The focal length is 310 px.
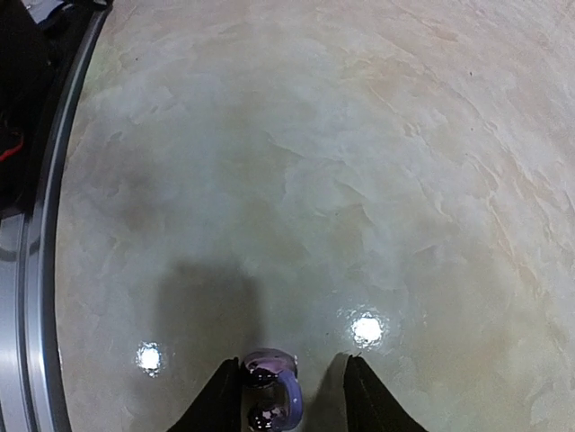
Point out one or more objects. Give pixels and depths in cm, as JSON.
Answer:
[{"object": "metal rail", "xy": [40, 270], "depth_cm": 10.9}]

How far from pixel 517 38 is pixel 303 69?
187 millimetres

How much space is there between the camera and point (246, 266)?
11.0 centimetres

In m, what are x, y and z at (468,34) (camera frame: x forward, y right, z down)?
(0.163, 0.126, -0.126)

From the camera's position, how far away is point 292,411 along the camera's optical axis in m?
0.08

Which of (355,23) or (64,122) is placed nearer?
(64,122)

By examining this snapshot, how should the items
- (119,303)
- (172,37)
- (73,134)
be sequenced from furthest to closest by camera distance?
(172,37)
(73,134)
(119,303)

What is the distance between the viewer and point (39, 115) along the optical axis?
0.13 meters

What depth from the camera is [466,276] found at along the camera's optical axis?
4.22 inches

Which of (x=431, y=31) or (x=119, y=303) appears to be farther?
(x=431, y=31)

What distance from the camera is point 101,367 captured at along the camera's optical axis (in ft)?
0.31

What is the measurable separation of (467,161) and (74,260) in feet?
0.60

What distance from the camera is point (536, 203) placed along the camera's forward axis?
4.65 inches

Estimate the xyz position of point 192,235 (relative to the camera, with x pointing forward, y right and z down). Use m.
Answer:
(0.115, -0.037, 0.008)

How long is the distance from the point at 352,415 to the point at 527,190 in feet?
0.44

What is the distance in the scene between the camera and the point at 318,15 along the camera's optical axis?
0.16m

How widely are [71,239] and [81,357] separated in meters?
0.05

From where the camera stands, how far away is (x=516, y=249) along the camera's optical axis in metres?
0.11
